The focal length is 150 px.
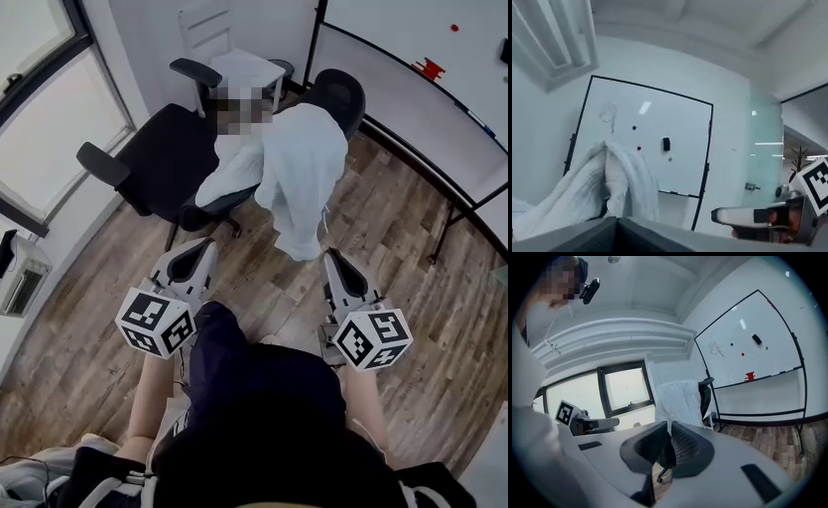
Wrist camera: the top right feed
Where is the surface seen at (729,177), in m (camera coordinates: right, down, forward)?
(0.770, 0.607, 1.885)

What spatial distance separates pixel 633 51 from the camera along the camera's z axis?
1.822m

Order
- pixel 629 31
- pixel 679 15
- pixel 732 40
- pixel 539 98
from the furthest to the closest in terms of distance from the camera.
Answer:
pixel 732 40 → pixel 679 15 → pixel 629 31 → pixel 539 98

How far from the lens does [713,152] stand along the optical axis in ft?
6.101

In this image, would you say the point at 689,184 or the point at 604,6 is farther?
the point at 604,6

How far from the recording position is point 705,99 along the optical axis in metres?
1.977

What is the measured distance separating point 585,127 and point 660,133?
0.664 meters

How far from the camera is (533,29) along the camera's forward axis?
0.867 meters

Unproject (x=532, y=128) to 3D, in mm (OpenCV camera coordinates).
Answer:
(-1368, -21, 1112)

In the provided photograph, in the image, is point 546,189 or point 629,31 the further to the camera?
point 629,31

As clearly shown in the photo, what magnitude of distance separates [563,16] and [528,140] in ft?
4.029

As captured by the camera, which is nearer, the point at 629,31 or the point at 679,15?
the point at 629,31

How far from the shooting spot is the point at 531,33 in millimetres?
855

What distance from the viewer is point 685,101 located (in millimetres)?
1504

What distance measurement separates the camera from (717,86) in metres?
2.122

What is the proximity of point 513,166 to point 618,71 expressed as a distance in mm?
1536

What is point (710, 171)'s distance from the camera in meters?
1.795

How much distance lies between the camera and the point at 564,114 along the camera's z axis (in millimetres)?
1339

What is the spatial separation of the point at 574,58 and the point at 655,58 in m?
0.982

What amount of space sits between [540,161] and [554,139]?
0.903ft

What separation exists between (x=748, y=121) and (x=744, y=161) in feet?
1.856

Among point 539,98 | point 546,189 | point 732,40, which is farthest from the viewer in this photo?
point 732,40

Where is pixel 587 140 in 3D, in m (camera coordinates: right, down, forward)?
(-0.674, 0.115, 1.111)
